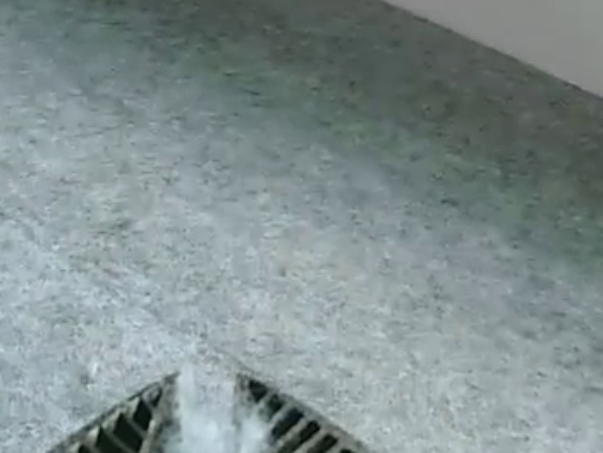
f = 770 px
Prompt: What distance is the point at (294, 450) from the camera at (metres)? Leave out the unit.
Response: 0.111

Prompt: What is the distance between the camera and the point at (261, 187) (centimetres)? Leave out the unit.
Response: 34.5

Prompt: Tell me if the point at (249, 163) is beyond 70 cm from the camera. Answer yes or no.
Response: No.

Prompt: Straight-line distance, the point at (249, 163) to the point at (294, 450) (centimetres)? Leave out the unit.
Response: 25.4

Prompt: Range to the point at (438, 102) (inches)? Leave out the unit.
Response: 17.4

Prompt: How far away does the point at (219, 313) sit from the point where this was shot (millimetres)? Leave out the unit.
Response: 280

